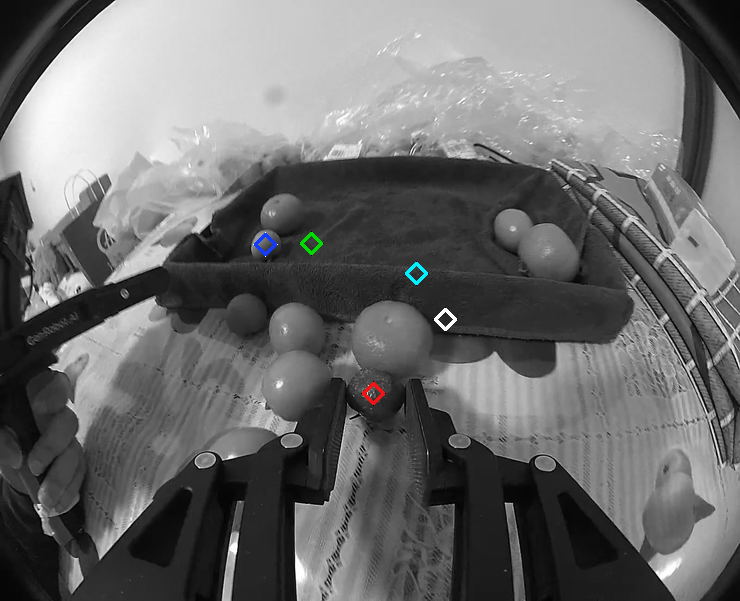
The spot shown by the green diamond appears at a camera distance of 0.232 metres.
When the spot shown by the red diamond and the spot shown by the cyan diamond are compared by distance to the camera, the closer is the spot shown by the red diamond.
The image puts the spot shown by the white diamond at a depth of 0.152 metres.
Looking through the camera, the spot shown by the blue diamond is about 0.214 metres away.
